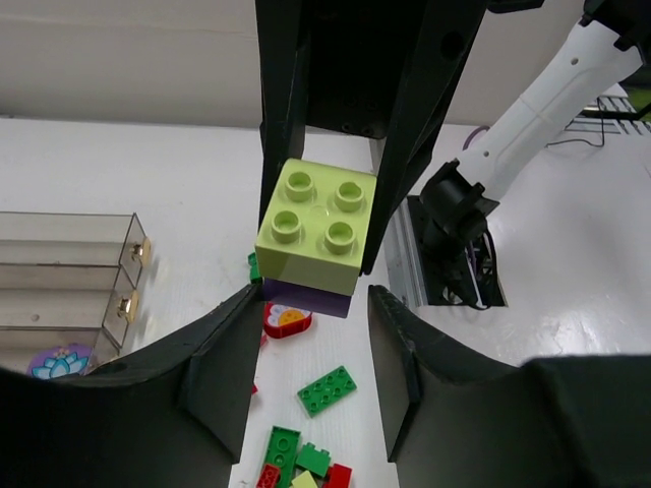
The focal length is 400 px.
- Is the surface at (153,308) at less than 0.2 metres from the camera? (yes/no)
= No.
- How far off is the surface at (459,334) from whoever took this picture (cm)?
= 52.6
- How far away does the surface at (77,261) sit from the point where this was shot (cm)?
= 53.0
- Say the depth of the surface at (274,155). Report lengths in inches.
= 5.5
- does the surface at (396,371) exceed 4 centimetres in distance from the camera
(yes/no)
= Yes.
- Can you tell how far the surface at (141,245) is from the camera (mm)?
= 513
